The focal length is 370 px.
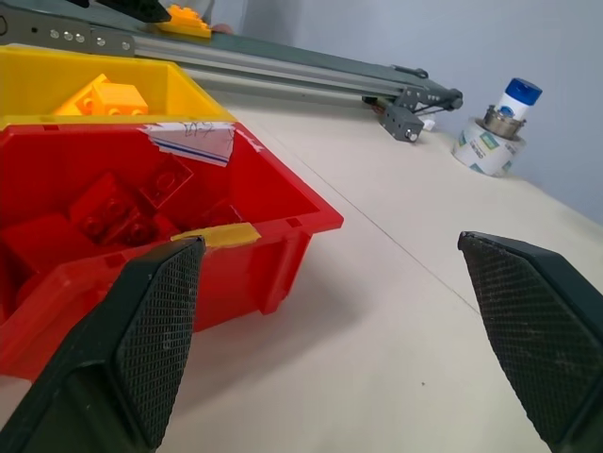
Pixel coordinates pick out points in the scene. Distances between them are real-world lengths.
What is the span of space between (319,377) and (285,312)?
49mm

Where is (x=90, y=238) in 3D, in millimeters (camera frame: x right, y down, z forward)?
(-115, 8, 206)

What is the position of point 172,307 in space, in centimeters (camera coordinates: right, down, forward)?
(-2.6, 1.8, 7.9)

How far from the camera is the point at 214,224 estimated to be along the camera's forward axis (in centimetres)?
24.5

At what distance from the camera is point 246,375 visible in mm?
201

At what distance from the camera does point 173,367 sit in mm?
77

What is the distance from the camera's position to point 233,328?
224 millimetres

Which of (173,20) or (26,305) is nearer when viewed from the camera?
(26,305)

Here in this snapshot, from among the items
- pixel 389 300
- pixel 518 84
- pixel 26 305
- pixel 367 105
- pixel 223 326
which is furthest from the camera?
pixel 367 105

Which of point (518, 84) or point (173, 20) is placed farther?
point (518, 84)

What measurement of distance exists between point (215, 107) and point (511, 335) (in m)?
0.263

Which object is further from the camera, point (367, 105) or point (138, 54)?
point (367, 105)

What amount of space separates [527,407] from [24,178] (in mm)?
240

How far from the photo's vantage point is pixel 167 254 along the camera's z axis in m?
0.083

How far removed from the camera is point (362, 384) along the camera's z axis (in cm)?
21.6

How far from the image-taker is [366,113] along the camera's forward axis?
661mm

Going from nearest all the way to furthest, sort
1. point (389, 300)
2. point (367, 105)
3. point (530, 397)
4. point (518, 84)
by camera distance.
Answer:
point (530, 397), point (389, 300), point (518, 84), point (367, 105)

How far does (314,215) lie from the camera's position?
211 millimetres

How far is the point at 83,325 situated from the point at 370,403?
185 millimetres

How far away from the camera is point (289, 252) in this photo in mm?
207

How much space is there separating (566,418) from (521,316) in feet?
0.063

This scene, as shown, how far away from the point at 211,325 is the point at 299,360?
56mm

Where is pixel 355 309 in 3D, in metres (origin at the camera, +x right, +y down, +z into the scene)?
(0.042, 0.060, 0.265)
